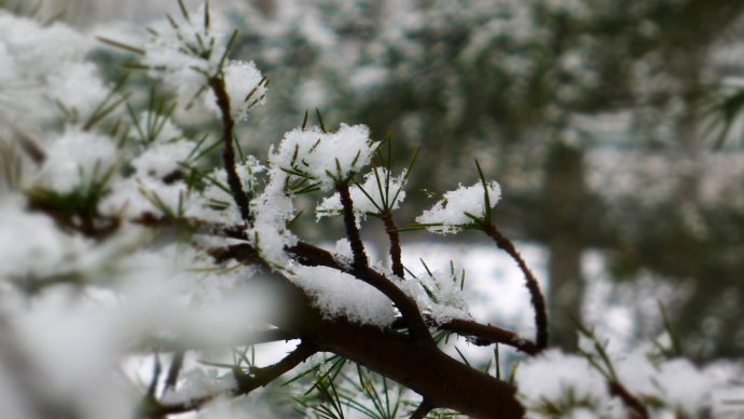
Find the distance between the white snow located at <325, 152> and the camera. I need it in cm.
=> 55.1 cm
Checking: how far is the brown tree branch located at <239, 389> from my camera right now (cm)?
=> 56.4 cm
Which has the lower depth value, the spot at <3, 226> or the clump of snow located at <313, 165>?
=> the spot at <3, 226>
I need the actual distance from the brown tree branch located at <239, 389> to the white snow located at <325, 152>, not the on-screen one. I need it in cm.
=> 13.9 cm
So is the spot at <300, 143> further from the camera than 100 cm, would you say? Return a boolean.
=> false
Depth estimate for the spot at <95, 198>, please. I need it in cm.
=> 49.5 cm
